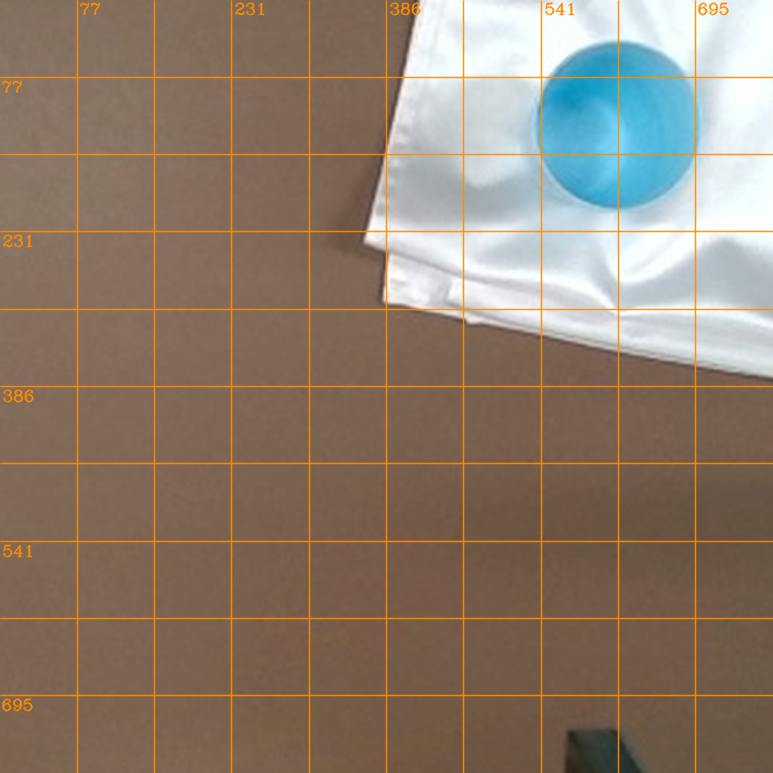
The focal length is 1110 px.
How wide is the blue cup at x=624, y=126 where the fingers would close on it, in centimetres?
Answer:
7.4
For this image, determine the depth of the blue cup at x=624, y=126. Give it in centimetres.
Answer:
49.5
